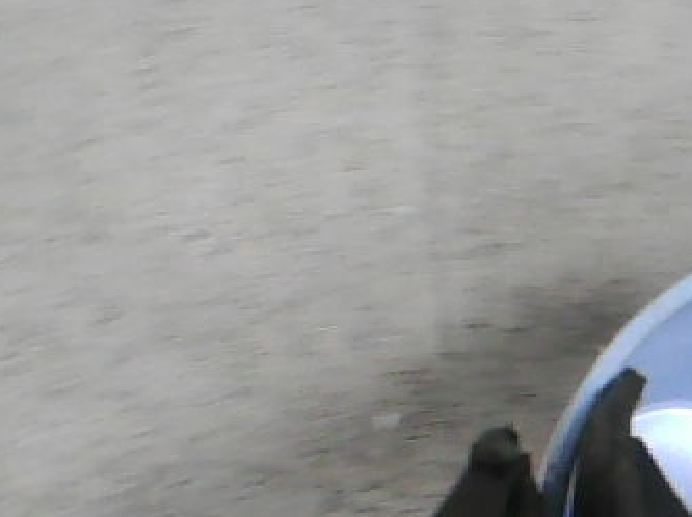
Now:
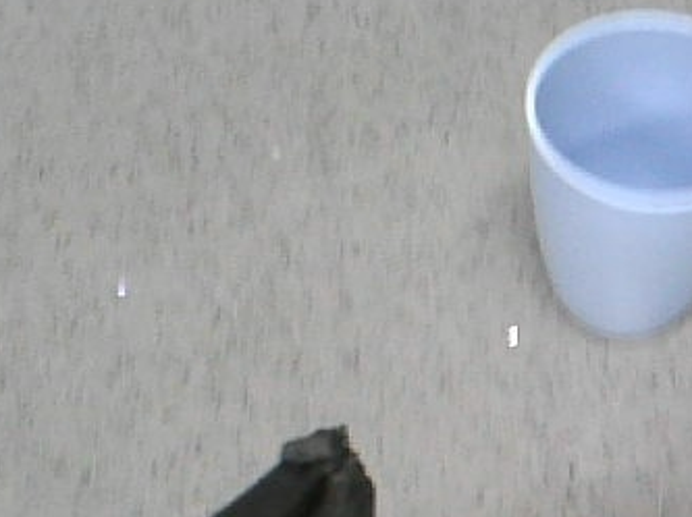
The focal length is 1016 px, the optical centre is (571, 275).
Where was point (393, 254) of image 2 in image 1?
hidden
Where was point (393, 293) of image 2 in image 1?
hidden
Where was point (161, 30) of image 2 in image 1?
out of view
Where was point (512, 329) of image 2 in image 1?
out of view
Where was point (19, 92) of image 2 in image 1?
[54, 89]
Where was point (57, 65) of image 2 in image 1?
[104, 44]
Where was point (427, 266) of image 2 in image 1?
hidden
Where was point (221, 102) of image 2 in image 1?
[336, 128]
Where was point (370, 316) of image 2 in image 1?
hidden
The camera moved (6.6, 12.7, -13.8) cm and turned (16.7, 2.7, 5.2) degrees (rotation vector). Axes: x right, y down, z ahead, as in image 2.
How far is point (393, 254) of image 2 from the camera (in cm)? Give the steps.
Match in image 1: hidden, so can't triangulate
Estimated depth ≈ 40.1 cm
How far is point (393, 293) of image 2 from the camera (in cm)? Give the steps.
Match in image 1: hidden, so can't triangulate
Estimated depth ≈ 39.0 cm
